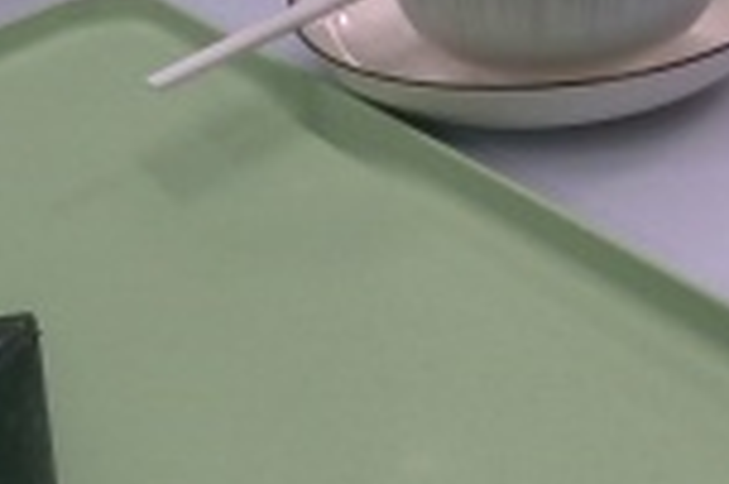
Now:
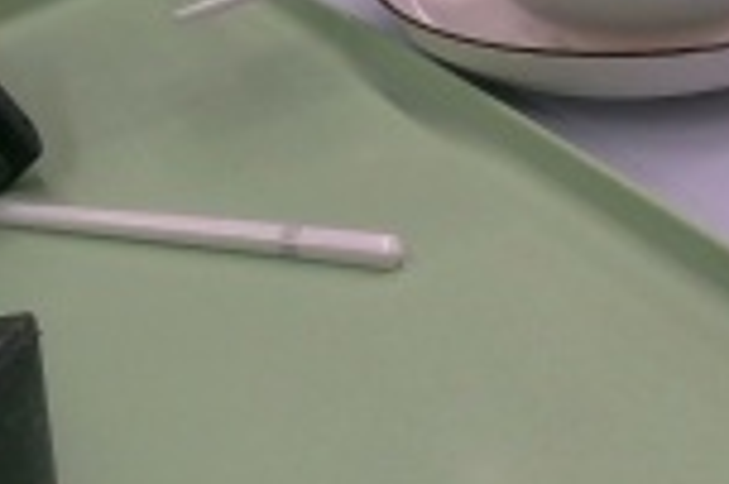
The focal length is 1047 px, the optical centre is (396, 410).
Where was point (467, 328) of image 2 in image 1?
[401, 335]
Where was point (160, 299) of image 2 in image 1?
[114, 322]
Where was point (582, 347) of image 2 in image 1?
[506, 347]
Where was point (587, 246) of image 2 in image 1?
[508, 259]
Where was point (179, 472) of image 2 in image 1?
[139, 475]
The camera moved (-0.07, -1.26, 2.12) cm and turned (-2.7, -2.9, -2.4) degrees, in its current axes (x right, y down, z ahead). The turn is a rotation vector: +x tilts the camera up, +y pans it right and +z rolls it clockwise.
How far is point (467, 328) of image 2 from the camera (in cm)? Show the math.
In image 1: (401, 335)
Lens distortion: small
Corrected for the turn = (401, 335) rotated by (2.7, 2.9, 2.4) degrees = (458, 286)
Parallax in y = 286 - 328 = -42 px
Pixels from centre = 286 - 410 = -124 px
Depth = (focal length · move down - pixels from centre · move ahead) / parallax = (1047 · (-1.26) - (-124) · 2.12) / (-42) = (-1319.22 - (-262.88)) / (-42) = -1056.34 / (-42) = 25.2 cm
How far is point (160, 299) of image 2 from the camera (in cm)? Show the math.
In image 1: (114, 322)
Lens distortion: small
Corrected for the turn = (114, 322) rotated by (2.7, 2.9, 2.4) degrees = (174, 263)
Parallax in y = 263 - 299 = -36 px
Pixels from centre = 263 - 410 = -147 px
Depth = (focal length · move down - pixels from centre · move ahead) / parallax = (1047 · (-1.26) - (-147) · 2.12) / (-36) = (-1319.22 - (-311.64)) / (-36) = -1007.58 / (-36) = 28.0 cm
